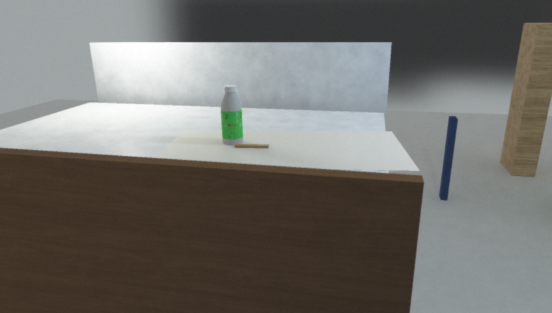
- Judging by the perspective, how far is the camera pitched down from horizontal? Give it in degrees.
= 19
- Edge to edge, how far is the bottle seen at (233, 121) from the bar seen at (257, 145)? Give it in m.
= 0.008
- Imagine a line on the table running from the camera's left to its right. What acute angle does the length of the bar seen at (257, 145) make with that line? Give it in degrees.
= 6
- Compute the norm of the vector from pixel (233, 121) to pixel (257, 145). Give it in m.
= 0.084
